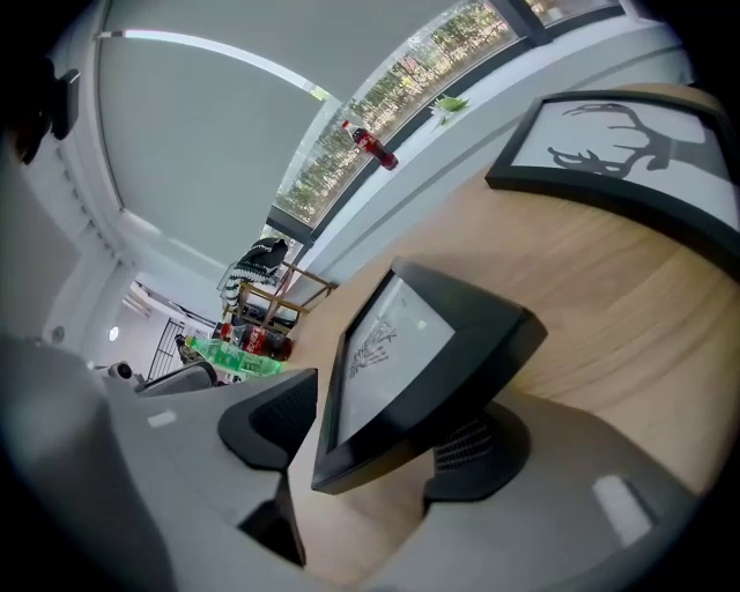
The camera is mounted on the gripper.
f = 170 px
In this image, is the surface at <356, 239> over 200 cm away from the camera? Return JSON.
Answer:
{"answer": false}
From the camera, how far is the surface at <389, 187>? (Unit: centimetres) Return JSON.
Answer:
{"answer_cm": 59.0}
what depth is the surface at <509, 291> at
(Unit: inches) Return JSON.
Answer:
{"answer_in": 3.6}
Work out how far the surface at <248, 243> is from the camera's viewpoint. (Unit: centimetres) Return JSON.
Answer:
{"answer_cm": 118.1}
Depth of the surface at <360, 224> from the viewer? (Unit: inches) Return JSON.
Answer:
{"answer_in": 29.8}
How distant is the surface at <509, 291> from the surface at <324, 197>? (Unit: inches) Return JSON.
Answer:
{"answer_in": 46.4}
